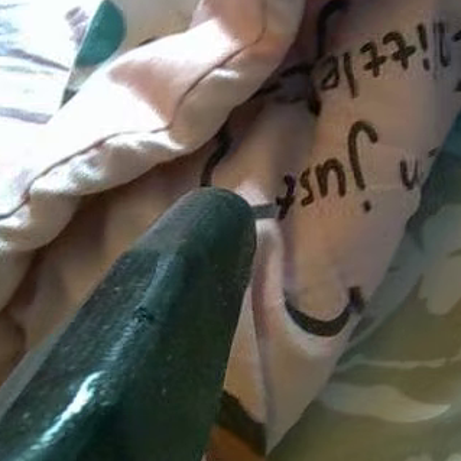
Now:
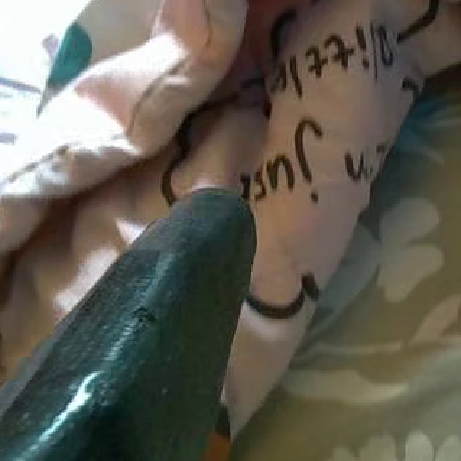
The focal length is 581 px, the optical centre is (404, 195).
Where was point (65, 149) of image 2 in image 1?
[103, 142]
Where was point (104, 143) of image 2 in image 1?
[144, 137]
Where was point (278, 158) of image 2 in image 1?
[328, 161]
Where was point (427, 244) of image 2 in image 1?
out of view
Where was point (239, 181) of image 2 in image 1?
[283, 182]
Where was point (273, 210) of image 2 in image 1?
[322, 217]
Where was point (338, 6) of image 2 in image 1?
[400, 0]
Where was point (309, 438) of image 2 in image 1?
[344, 455]
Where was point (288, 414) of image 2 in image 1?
[322, 428]
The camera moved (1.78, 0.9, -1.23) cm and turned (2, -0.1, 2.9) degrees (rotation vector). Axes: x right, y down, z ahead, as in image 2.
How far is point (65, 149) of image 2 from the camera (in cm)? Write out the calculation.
Same point in image 1: (103, 142)
Lens distortion: small
Without the rotation = (103, 142) rotated by (-2, 0.1, -2.9) degrees = (103, 178)
Shift in x = 103 − 65 = 38 px
Pixels from centre = 103 − 404 = -301 px
Depth = (focal length × move right − pixels from centre × move ahead) ÷ shift = (581 × 1.78 − (-301) × (-1.23)) ÷ 38 = (1034.18 − 370.23) ÷ 38 = 663.95 ÷ 38 = 17.5 cm
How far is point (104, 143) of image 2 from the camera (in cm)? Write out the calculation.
Same point in image 1: (144, 137)
Lens distortion: small
Without the rotation = (144, 137) rotated by (-2, 0.1, -2.9) degrees = (144, 171)
Shift in x = 144 − 104 = 40 px
Pixels from centre = 144 − 404 = -260 px
Depth = (focal length × move right − pixels from centre × move ahead) ÷ shift = (581 × 1.78 − (-260) × (-1.23)) ÷ 40 = (1034.18 − 319.8) ÷ 40 = 714.38 ÷ 40 = 17.9 cm
